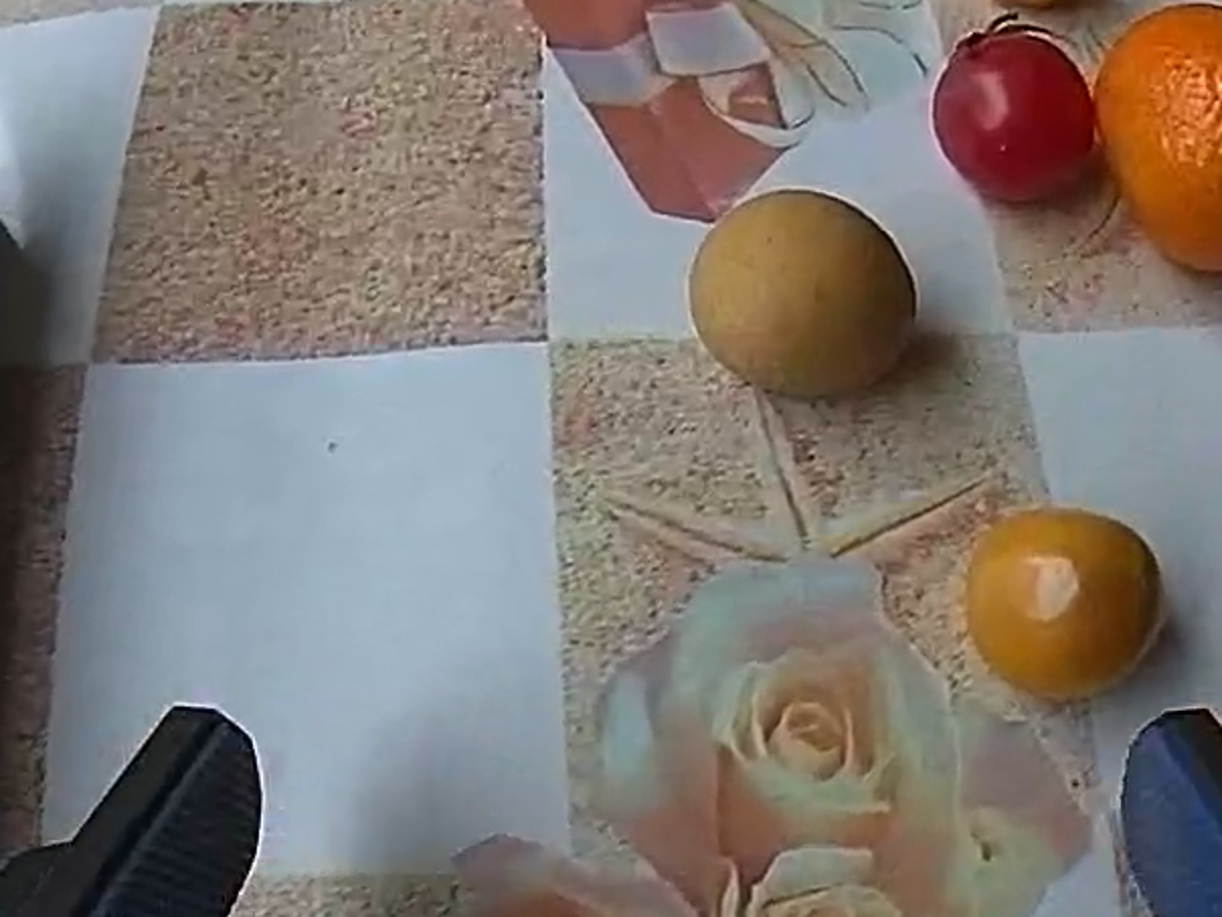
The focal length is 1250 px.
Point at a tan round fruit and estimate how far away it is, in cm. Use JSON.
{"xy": [804, 292], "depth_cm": 14.2}
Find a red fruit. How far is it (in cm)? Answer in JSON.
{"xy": [1012, 110], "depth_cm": 16.3}
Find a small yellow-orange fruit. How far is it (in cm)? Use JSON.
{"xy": [1063, 602], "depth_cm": 12.9}
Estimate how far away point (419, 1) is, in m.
0.186
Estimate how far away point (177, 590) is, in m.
0.140
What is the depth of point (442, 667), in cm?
13.9
